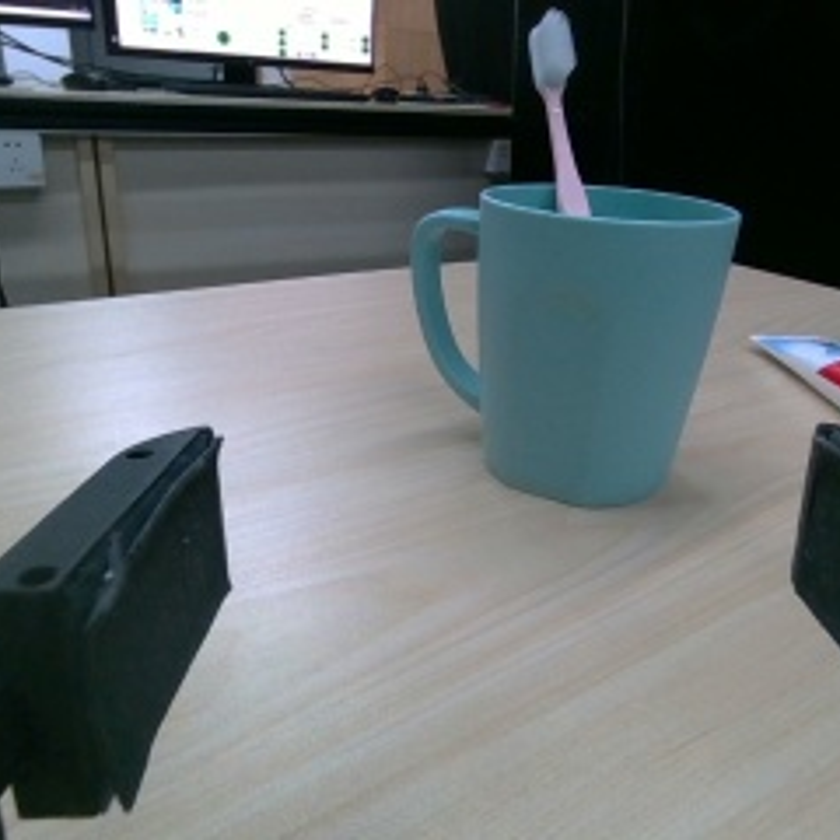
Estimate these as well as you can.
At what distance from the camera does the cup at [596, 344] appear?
23.7 cm
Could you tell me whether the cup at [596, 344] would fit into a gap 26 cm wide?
yes
